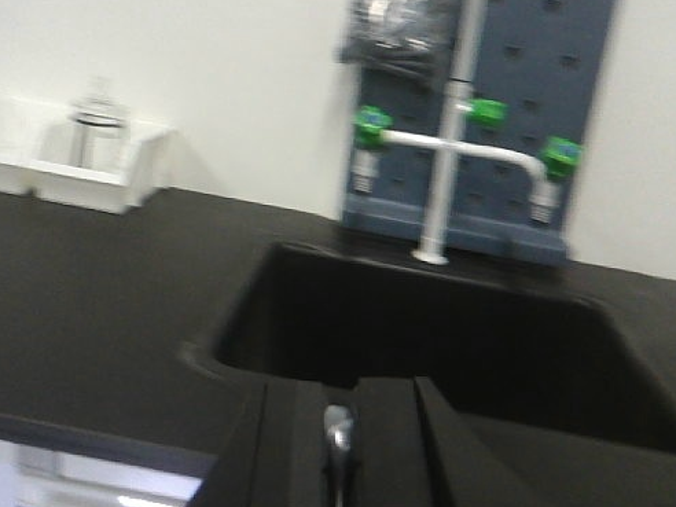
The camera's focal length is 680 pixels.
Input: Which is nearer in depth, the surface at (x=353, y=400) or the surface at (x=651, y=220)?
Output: surface at (x=353, y=400)
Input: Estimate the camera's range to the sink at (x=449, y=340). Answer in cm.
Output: 103.3
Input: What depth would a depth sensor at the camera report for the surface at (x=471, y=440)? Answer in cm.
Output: 10.2
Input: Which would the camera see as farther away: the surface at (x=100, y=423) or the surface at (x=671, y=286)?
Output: surface at (x=671, y=286)
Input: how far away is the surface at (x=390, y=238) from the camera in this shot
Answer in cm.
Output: 113.2
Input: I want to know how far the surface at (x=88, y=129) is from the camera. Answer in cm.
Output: 105.5
